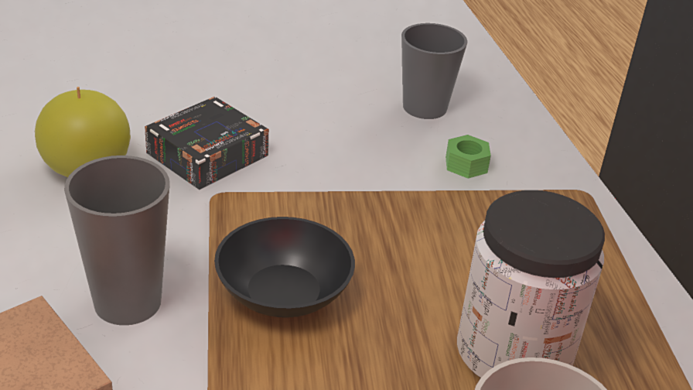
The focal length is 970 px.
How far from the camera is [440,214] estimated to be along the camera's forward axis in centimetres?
84.9

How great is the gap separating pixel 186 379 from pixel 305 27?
0.554 metres

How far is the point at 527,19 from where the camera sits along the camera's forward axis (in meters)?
2.687

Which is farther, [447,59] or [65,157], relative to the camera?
[447,59]

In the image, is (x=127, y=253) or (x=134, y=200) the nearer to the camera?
(x=127, y=253)

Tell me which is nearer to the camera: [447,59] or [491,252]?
[491,252]

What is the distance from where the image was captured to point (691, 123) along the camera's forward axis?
1.338 metres

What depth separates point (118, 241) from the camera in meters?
0.659

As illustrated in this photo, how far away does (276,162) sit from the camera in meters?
0.900

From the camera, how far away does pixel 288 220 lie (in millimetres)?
776

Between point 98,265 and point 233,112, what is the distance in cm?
27.0

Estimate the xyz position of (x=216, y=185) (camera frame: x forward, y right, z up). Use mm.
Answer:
(865, -116, 9)

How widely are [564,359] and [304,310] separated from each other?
0.611 feet

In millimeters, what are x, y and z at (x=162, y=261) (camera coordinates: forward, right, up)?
(705, -134, -49)

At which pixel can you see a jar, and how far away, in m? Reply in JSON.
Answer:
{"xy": [530, 280], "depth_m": 0.625}

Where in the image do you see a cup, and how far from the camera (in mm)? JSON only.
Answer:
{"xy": [430, 68], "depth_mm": 937}

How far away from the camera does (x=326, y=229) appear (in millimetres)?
769

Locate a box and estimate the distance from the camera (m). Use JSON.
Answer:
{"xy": [206, 141], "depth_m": 0.864}

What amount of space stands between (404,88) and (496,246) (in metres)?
0.371

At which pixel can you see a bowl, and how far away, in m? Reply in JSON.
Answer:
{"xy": [285, 265], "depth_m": 0.774}

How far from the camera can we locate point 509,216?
0.650 m
